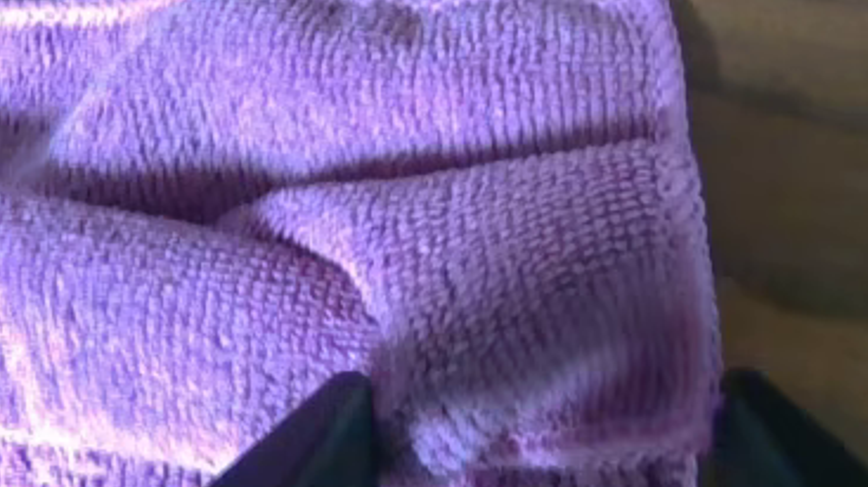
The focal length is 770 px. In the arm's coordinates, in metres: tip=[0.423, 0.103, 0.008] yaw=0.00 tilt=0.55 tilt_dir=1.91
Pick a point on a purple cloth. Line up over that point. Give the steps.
Purple cloth: at (166, 199)
Where the gripper would land: (533, 432)
Offset right in the picture ≈ -0.055 m
Offset up in the picture ≈ 0.029 m
Picture right, in the arm's axes = (cos(yaw), sin(yaw)) = (cos(0.00), sin(0.00)) = (1.000, 0.000)
Picture up, in the arm's axes = (-sin(yaw), cos(yaw)) = (0.000, 1.000)
Move = offset right * picture right + offset up * picture up = -0.055 * (1.000, 0.000) + 0.029 * (0.000, 1.000) = (-0.055, 0.029) m
Target = tip + move = (0.423, 0.103) + (-0.055, 0.029) = (0.368, 0.132) m
Length of the move = sqrt((-0.055)^2 + 0.029^2) = 0.062 m
Already lined up (within 0.02 m)? 0.062 >= 0.02, so no
